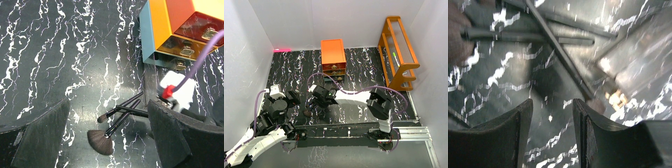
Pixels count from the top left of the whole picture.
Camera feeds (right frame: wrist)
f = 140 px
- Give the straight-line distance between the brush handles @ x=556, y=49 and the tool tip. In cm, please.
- About 6.6 centimetres straight-line.
